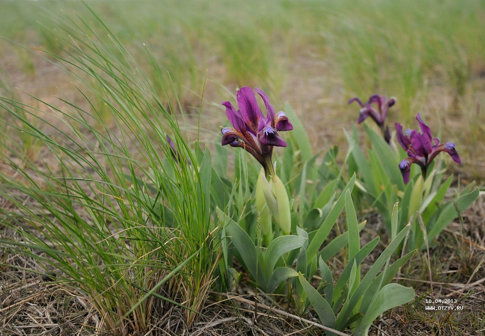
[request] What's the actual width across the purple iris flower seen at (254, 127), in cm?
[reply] 4.3
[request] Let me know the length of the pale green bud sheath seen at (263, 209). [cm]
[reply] 5.2
